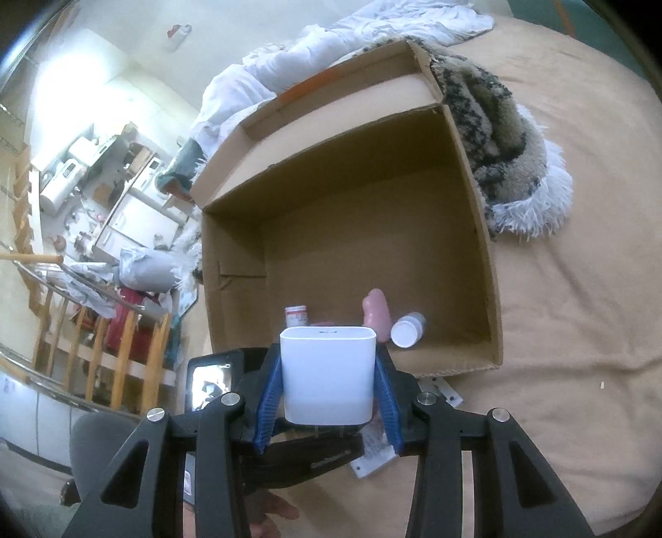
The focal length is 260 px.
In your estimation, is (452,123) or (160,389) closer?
(452,123)

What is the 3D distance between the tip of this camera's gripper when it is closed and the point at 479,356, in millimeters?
106

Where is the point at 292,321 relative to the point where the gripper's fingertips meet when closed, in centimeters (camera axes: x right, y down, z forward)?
(-4.5, 0.4, 17.0)

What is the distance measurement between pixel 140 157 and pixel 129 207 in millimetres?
725

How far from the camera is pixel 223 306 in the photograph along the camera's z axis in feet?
0.94

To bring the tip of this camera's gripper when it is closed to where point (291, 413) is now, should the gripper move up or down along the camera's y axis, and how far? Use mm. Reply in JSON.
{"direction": "down", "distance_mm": 21}

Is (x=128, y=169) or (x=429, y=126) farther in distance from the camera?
(x=128, y=169)

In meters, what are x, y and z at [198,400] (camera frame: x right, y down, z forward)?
(-0.107, 0.093, 0.175)

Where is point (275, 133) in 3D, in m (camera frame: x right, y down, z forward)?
(-0.077, -0.222, 0.314)

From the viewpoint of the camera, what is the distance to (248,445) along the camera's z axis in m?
0.06

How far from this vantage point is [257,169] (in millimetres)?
231

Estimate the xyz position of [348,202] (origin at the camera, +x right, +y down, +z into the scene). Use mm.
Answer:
(22, -98, 284)

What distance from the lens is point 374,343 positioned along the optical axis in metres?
0.11

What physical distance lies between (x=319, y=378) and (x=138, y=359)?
6.247 ft

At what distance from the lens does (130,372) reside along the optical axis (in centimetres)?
121.6

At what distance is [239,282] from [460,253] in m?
0.26

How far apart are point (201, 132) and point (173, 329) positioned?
1373 mm

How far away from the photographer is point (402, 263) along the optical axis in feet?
0.83

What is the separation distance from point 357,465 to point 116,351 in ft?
6.13

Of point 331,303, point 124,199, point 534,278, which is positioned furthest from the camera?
point 124,199

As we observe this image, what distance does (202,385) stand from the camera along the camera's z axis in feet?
0.60

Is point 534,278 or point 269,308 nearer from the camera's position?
point 534,278

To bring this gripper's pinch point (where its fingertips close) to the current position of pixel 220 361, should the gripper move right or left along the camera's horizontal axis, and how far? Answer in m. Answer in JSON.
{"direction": "left", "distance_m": 0.088}

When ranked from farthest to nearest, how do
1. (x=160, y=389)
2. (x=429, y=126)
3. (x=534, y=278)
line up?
(x=160, y=389)
(x=534, y=278)
(x=429, y=126)

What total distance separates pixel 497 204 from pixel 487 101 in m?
0.13

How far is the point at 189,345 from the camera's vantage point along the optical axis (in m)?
1.37

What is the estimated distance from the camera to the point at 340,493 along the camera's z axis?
0.20m
